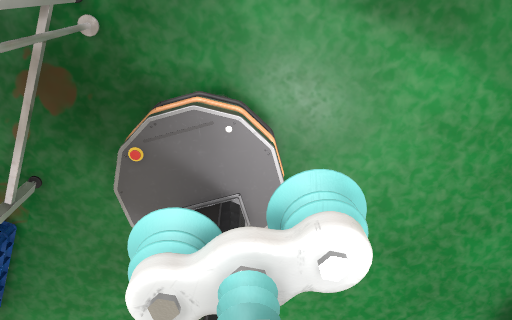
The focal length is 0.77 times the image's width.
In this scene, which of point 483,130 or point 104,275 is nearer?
point 483,130

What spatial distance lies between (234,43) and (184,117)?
1.140 feet

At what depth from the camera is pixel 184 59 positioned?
1.385 meters

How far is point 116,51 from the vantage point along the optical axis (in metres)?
1.370

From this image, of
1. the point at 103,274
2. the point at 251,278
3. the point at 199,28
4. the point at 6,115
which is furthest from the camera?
the point at 103,274

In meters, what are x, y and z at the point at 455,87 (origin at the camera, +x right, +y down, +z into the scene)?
(0.727, -0.264, 1.443)

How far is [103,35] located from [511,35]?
4.609ft

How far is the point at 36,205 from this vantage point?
1.609 meters

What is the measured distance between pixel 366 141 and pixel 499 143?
1.706 feet

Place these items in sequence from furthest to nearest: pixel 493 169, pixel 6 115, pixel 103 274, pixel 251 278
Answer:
pixel 103 274 → pixel 493 169 → pixel 6 115 → pixel 251 278

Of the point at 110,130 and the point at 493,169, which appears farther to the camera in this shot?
the point at 493,169

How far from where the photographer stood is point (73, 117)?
4.798ft

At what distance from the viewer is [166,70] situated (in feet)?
4.591

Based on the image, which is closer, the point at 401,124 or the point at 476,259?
the point at 401,124

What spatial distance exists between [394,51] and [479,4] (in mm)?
306

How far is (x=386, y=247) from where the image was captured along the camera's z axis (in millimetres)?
1725

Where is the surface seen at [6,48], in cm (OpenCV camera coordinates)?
(-54.4, -24.3, 86.3)

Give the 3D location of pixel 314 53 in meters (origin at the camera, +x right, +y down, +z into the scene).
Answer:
(0.205, -0.372, 1.385)

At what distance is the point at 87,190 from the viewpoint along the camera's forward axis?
158.6 centimetres

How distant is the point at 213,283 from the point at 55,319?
210.5 cm

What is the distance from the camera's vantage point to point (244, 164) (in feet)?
4.175

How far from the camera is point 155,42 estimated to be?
1360 millimetres

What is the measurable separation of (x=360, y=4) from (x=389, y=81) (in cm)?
29.1
